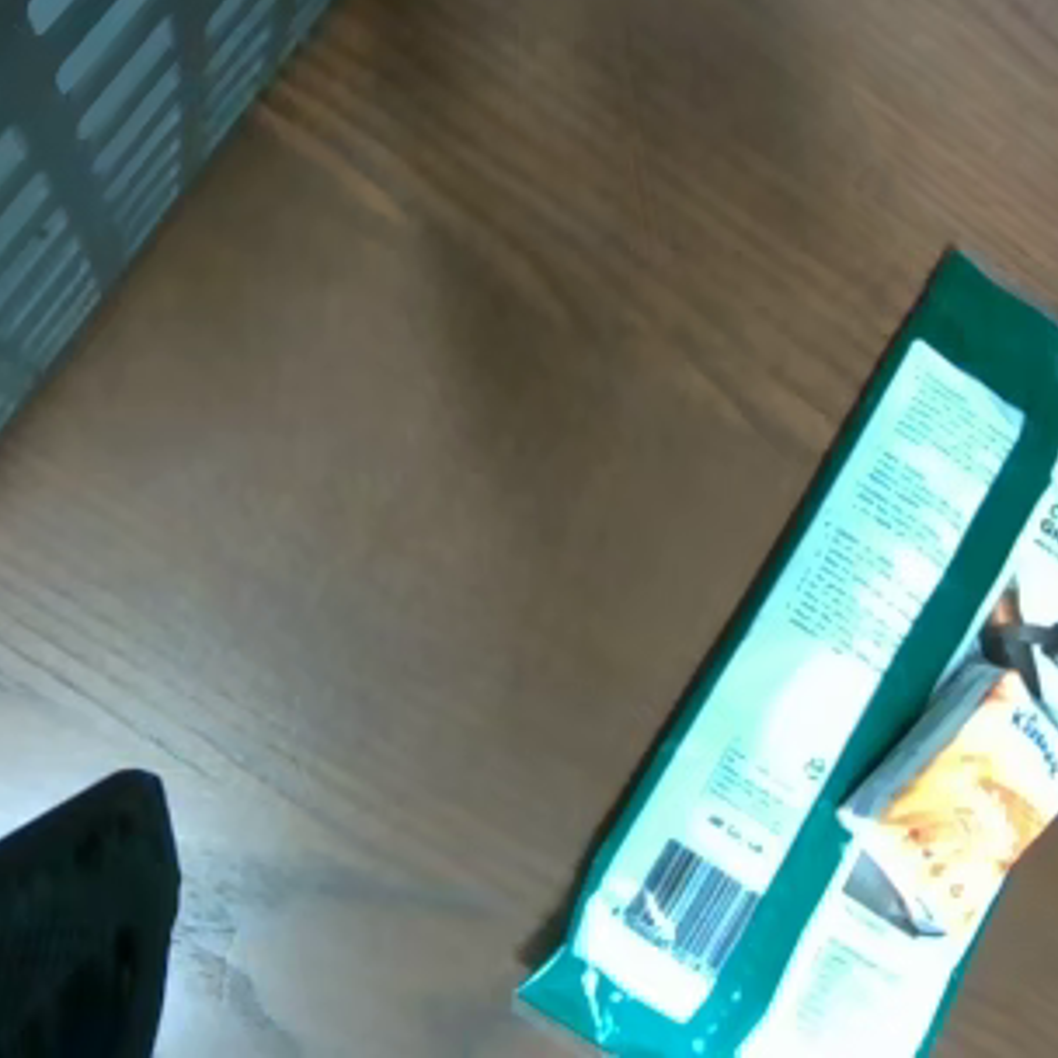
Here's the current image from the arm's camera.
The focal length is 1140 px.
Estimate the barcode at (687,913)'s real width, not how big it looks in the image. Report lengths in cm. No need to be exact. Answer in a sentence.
The span of the barcode at (687,913) from edge to edge is 4 cm.
